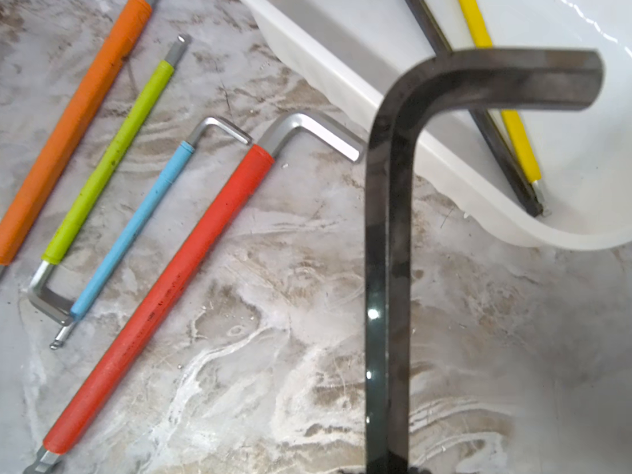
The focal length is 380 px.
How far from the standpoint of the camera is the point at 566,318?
0.644 feet

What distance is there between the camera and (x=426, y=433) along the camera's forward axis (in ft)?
0.647

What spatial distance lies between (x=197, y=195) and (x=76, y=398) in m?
0.115

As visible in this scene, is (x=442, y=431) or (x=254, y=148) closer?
(x=442, y=431)

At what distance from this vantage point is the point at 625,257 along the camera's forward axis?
0.197 m

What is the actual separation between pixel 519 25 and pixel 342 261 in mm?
172

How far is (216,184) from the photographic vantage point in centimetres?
23.9

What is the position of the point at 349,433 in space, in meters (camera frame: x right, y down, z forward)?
(0.019, 0.100, 0.203)

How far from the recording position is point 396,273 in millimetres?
81

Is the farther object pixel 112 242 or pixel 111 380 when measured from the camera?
pixel 112 242

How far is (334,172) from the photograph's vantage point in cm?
23.1

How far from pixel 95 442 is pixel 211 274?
10.2cm

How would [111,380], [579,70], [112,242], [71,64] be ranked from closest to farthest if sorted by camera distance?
[579,70] < [111,380] < [112,242] < [71,64]

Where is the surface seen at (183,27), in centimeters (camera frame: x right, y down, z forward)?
(-7.4, -11.5, 26.0)

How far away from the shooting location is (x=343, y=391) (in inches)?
8.18

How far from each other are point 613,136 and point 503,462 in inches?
7.43

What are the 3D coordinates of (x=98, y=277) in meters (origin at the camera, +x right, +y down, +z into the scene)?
(-0.113, 0.021, 0.233)

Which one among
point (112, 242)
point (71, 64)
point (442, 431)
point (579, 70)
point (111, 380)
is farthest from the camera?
point (71, 64)

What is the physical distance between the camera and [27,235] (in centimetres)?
24.9

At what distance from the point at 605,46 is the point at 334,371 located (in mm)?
243

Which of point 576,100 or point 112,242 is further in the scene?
point 112,242

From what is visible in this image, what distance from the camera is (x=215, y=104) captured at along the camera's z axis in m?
0.248

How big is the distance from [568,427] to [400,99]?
20.4cm
